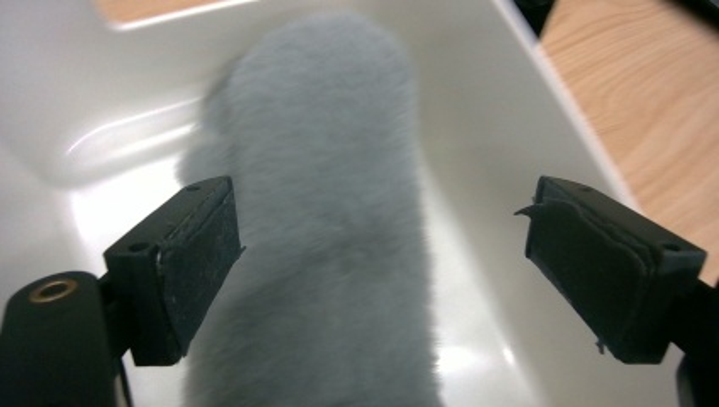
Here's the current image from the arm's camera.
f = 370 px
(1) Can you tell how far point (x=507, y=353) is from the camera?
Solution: 206 millimetres
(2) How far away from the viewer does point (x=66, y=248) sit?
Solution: 174 millimetres
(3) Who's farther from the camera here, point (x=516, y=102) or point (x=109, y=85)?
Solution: Point (x=516, y=102)
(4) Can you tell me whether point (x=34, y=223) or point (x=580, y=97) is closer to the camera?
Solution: Point (x=34, y=223)
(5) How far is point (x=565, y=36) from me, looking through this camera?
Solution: 275 millimetres
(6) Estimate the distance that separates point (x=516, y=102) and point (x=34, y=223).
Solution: 264 millimetres
